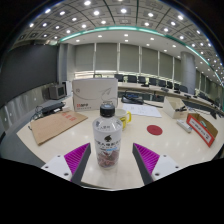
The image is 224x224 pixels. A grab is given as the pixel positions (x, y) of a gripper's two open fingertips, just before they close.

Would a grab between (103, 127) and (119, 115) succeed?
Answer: Yes

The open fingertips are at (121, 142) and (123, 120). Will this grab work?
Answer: No

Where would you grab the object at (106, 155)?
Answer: [[88, 118], [123, 124]]

